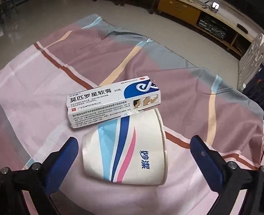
Please report the distance between the lens and the squashed white paper cup at (128, 151). Answer in a sentence. The depth is 12.1 centimetres.
i need the depth for the point at (204, 195)
Tell me briefly. Somewhere near 13.7 centimetres.
Range to the cloth at (34, 92)? Answer in a sentence. It's about 19.2 centimetres away.
Does the point at (39, 112) lie beyond 36 centimetres of the camera? No.
What is the depth separation between the point at (173, 74) and the point at (217, 13), the farther of the two? Answer in a sentence. Depth difference is 103.6 centimetres.
Estimate the distance between the camera and the point at (36, 85). Answer in a sentence. I'd say 20.0 centimetres.
Does the point at (209, 181) lie farther from the camera than the point at (49, 113)? No.
I want to know how far the cloth at (34, 92) is from the point at (49, 113). Tell me briefly. ~5.8 centimetres
